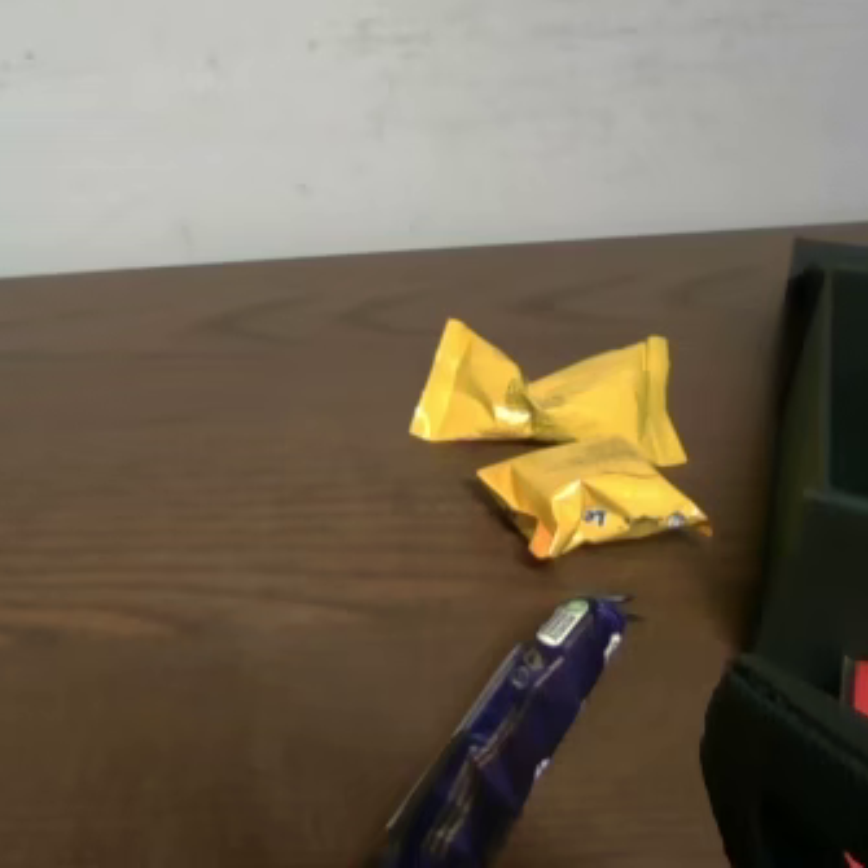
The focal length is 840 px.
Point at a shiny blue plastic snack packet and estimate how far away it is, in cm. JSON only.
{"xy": [465, 804], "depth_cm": 21.6}
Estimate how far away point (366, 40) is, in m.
0.538
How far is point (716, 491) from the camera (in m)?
0.366
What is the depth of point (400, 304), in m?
0.531
